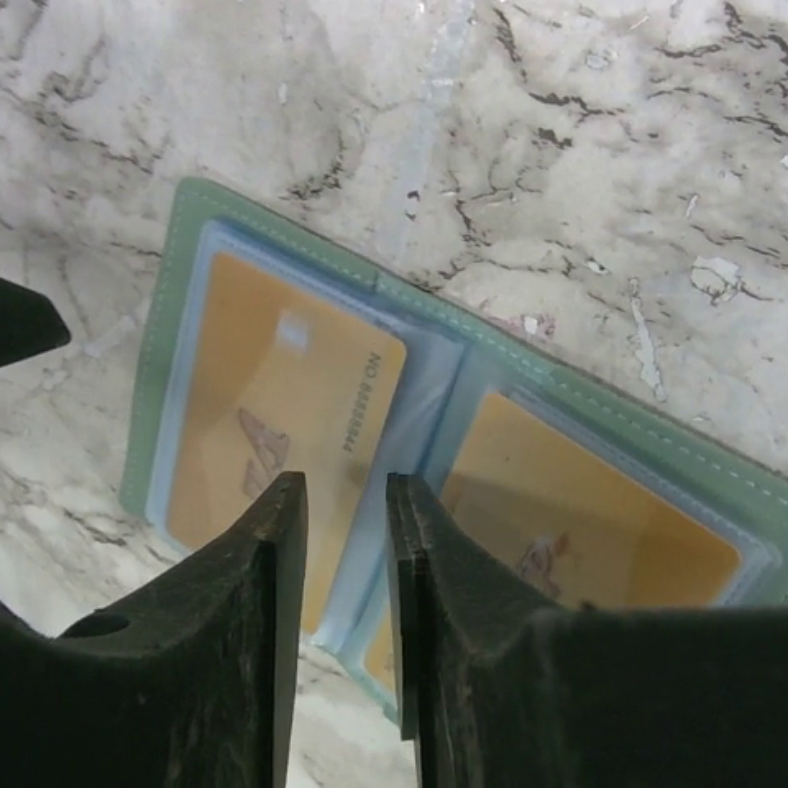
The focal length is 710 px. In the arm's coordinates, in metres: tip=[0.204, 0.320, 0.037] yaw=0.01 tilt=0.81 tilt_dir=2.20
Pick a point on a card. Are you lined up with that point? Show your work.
Card: pixel (296, 365)
Where the gripper would land, going straight down: (378, 469)
Error right in the picture ≈ -0.021 m
Error up in the picture ≈ 0.022 m
Picture right, in the arm's axes = (cos(yaw), sin(yaw)) = (cos(0.01), sin(0.01)) = (1.000, 0.010)
Picture up, in the arm's axes = (-sin(yaw), cos(yaw)) = (-0.010, 1.000)
Move = error right · picture right + error up · picture up = -0.021 · (1.000, 0.010) + 0.022 · (-0.010, 1.000) = (-0.021, 0.022) m
Goal = tip + move = (0.204, 0.320) + (-0.021, 0.022) = (0.183, 0.342) m
Distance to move = √((-0.021)² + 0.022²) = 0.030 m
Lined up (within 0.02 m)? 0.030 ≥ 0.02, so no
